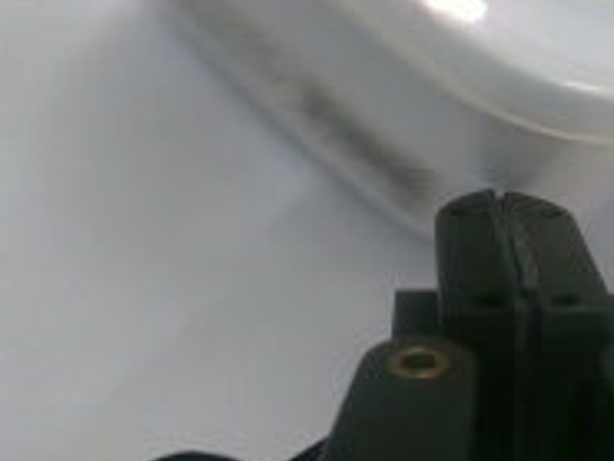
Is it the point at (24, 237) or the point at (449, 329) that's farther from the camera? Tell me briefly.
The point at (24, 237) is the farther one.
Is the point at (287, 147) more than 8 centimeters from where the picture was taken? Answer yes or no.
Yes
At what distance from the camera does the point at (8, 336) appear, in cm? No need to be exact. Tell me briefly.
The point at (8, 336) sits about 13 centimeters away.
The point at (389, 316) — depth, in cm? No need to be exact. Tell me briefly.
Depth: 13 centimeters.
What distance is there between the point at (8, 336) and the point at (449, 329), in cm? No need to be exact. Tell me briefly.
Somewhere around 8 centimeters.
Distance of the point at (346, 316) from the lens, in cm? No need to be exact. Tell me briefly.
Somewhere near 13 centimeters.
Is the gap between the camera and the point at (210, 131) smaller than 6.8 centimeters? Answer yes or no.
No
